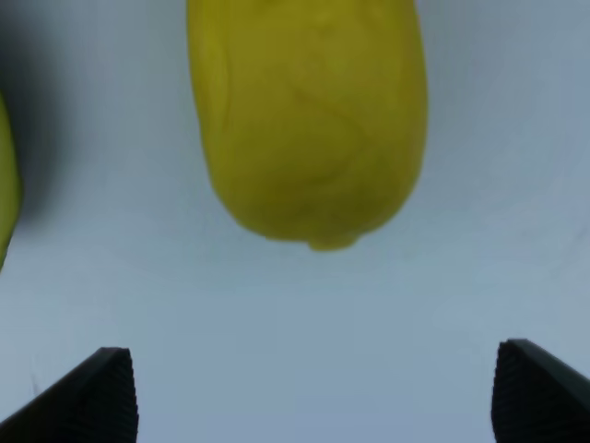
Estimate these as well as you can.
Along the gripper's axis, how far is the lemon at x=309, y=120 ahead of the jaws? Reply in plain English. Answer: The lemon at x=309, y=120 is 3.0 cm ahead.
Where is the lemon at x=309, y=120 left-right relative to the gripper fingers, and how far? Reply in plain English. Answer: It comes to 0.1 cm left.
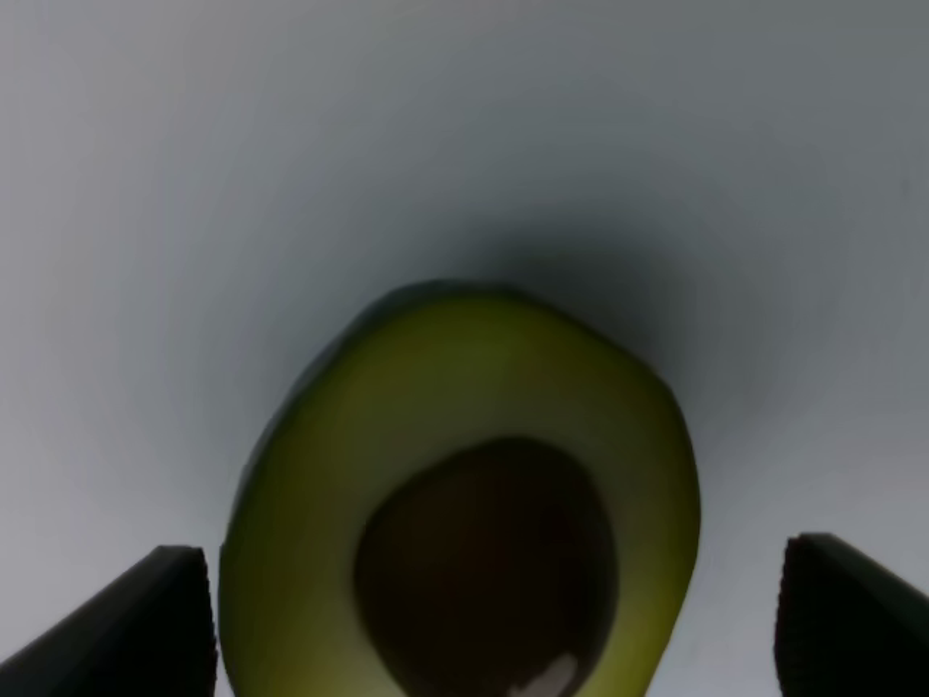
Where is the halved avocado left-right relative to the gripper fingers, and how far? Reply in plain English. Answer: It comes to 0.4 cm left.
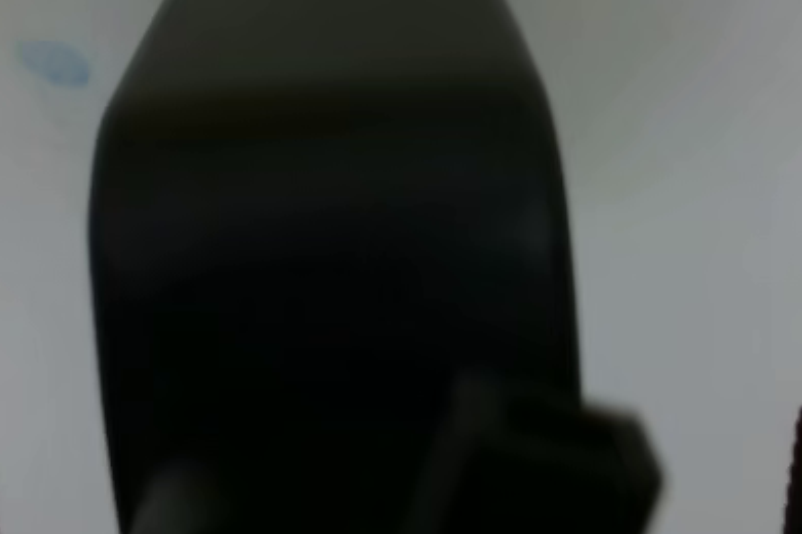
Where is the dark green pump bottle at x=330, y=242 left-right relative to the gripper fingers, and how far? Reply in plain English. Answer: It comes to 0.6 cm left.
